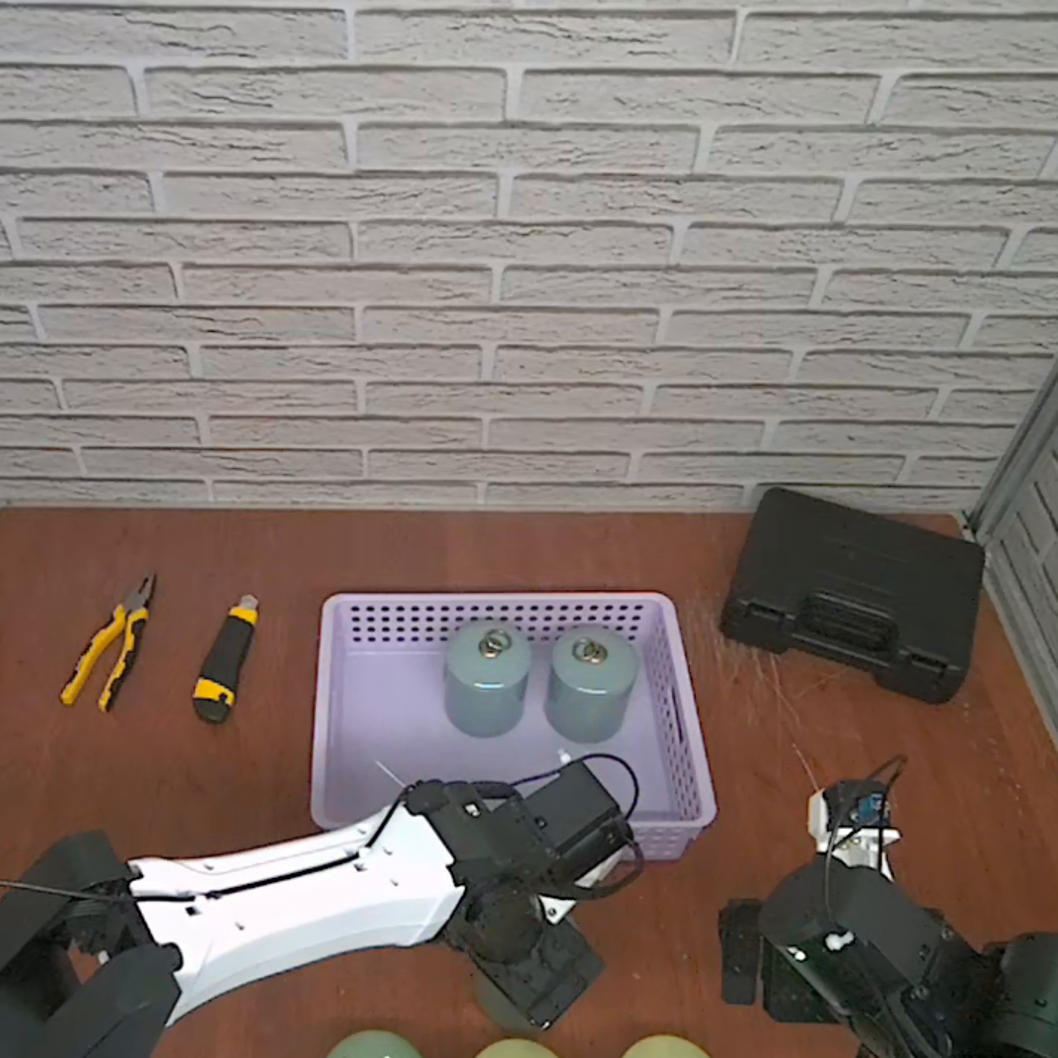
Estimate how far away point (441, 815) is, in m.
0.613
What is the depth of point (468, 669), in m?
1.002
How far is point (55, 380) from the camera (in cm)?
113.3
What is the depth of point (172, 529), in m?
1.227
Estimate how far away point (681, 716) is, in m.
0.978
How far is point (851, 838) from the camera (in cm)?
62.5
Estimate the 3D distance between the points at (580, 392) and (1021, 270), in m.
0.429
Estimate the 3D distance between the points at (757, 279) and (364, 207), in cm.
38.4
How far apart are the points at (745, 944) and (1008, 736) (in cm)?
53.7
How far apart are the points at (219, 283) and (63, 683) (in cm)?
41.9
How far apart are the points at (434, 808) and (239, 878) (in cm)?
13.8
